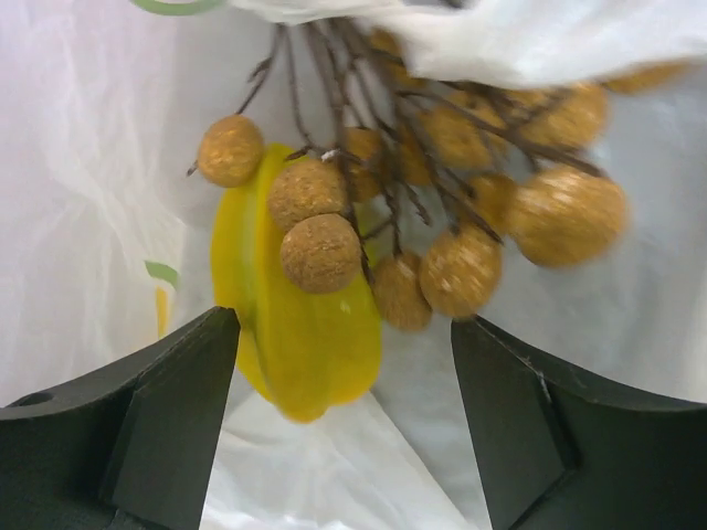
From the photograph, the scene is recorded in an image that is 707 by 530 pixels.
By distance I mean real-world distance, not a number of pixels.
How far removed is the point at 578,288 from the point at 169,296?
17.8 cm

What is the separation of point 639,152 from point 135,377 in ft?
0.527

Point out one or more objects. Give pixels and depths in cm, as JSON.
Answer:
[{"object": "yellow fruit", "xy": [304, 353], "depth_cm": 13.8}]

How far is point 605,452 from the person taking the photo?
6.1cm

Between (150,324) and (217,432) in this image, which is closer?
(217,432)

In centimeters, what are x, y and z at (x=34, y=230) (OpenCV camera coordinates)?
(-17.0, -2.0, 22.8)

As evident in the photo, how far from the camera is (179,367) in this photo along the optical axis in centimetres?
9.9

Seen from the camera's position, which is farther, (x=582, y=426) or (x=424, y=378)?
(x=424, y=378)

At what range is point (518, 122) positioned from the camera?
11.6 cm

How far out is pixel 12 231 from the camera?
0.233m

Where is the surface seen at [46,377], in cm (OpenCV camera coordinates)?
(-17.7, 6.3, 24.7)

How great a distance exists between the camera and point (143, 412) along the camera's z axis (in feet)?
0.265

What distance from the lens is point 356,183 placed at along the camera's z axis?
134 millimetres

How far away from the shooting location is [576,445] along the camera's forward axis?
6.9 cm

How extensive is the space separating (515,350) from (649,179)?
86 mm

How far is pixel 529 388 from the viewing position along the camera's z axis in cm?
8.6

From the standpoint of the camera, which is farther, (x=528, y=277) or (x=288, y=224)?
(x=528, y=277)

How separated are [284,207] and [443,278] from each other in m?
0.050
